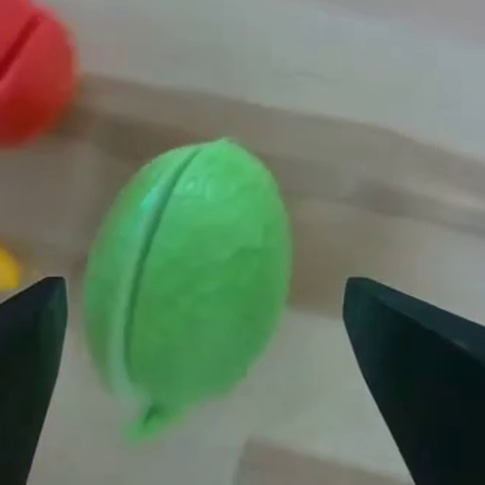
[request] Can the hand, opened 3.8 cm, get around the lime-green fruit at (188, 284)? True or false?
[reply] False
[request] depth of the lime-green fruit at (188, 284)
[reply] About 0.107 m
